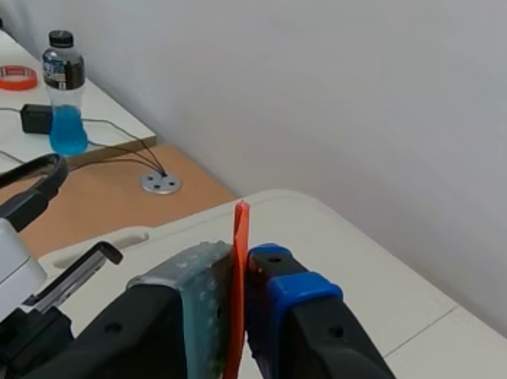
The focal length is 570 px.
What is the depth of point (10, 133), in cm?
106.5
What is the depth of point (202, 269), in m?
0.110
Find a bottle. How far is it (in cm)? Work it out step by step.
Position in the image: (64, 67)
Endpoints: (59, 30), (72, 154)
Span in pixels = sqrt((72 - 59)^2 + (154 - 30)^2) = 125 px
True span ≈ 22.1 cm
Distance = focal length * true span / span in pixels = 570 * 22.1 / 125 = 100.8 cm
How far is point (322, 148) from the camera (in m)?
0.856
